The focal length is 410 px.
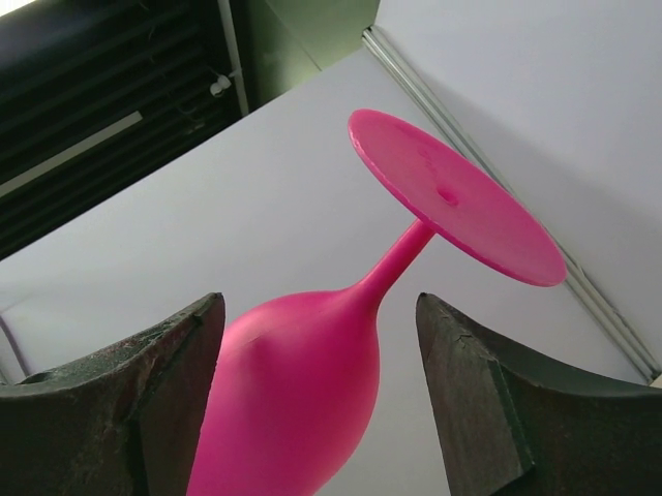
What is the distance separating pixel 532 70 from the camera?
66.2cm

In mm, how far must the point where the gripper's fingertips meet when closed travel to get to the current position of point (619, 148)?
668

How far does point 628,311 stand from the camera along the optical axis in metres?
0.803

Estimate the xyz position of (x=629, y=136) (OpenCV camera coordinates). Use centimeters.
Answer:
(44.1, -16.9, 59.1)

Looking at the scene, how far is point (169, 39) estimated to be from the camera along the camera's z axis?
1.777 meters

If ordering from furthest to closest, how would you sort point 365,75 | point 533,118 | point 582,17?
point 365,75 > point 533,118 > point 582,17

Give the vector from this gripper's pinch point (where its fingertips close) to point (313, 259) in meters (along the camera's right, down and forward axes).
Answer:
(-0.031, -0.002, 0.688)

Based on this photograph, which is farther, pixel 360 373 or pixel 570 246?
pixel 570 246

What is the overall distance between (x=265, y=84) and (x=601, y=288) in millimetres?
1811

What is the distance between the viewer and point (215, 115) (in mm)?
2355

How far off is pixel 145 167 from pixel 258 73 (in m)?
0.836

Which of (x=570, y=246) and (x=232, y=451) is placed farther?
(x=570, y=246)

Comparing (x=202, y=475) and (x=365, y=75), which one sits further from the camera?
(x=365, y=75)

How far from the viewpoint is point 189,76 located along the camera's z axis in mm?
2006

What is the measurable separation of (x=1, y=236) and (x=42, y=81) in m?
0.966

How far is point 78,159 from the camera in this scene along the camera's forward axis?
205.5 centimetres

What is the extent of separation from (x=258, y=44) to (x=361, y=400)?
1.980m

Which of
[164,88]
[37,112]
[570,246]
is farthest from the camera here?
[164,88]

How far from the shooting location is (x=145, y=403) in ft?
0.281

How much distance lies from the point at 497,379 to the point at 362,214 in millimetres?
792

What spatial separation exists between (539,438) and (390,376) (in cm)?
76.7

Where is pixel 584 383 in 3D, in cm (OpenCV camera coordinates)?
(4.6, 2.4, 7.2)

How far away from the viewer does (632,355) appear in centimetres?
82.0

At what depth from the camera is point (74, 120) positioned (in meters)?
1.872

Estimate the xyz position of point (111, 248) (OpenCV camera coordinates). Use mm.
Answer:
(-448, -6, 820)

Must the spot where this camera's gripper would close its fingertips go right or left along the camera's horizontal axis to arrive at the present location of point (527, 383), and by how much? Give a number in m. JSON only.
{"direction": "right", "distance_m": 0.040}

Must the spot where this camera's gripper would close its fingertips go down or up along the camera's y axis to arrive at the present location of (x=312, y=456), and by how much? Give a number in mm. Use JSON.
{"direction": "down", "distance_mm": 52}
